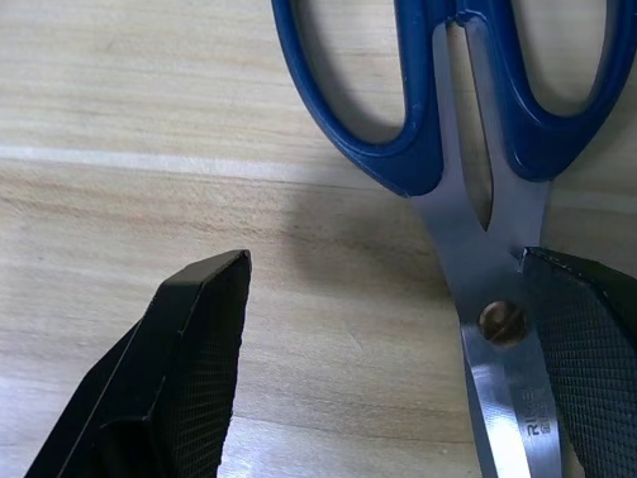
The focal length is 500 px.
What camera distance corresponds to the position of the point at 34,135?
0.136m

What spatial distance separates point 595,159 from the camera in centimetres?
11.0

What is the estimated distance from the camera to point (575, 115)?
0.105 meters

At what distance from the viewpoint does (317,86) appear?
117 millimetres

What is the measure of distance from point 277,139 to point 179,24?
4.2 cm

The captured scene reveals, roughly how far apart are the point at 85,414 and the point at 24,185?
0.313 feet

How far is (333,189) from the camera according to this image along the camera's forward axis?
0.399 feet

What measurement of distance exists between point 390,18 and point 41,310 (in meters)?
0.117

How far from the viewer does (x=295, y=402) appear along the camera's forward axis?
120 millimetres

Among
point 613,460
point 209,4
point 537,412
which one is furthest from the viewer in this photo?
point 209,4

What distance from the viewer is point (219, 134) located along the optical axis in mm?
128

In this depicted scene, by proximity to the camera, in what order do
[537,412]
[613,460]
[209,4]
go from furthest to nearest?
[209,4]
[537,412]
[613,460]

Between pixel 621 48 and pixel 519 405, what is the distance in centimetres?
8.1

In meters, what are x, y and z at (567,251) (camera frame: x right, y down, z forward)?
(0.056, 0.003, 0.110)

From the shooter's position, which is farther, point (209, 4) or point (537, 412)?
point (209, 4)

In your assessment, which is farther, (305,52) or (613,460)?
(305,52)

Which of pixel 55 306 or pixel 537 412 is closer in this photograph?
pixel 537 412

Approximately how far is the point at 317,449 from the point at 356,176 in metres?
0.065

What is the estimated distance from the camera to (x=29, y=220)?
0.135 meters

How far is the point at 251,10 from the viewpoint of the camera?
0.128 metres

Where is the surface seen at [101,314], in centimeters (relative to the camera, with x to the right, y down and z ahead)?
(-5.6, 1.9, 13.1)

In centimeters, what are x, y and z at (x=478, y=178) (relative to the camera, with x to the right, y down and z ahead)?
(3.6, -1.4, 11.2)
